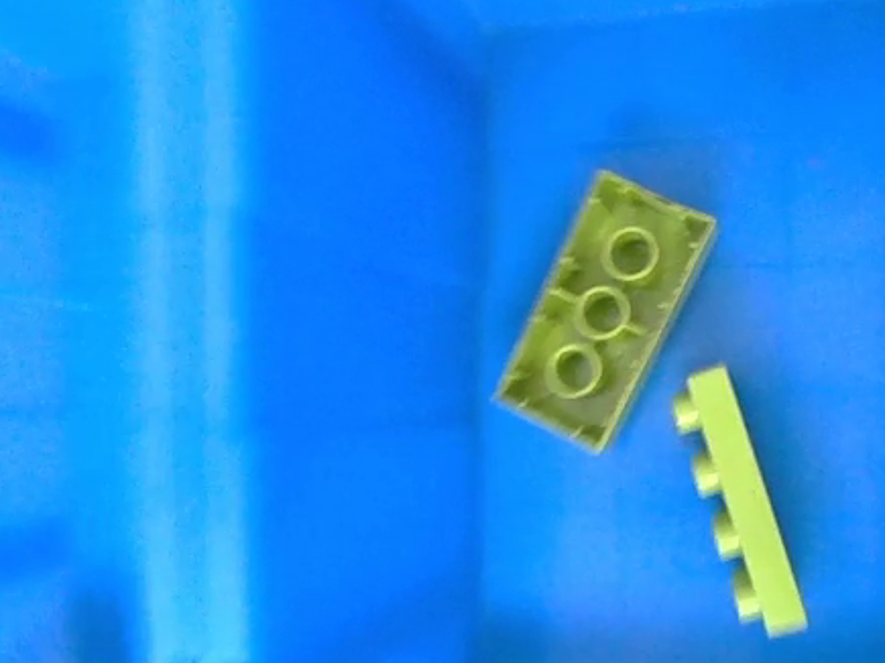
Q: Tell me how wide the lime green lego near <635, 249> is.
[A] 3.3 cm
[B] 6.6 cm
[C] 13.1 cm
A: A
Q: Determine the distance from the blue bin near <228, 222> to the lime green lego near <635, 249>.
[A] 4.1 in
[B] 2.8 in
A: A
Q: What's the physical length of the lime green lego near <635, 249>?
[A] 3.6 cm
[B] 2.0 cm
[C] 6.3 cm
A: C
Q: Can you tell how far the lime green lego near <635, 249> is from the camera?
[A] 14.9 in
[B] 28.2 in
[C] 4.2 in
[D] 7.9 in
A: D
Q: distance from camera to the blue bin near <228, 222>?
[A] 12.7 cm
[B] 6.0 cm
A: A
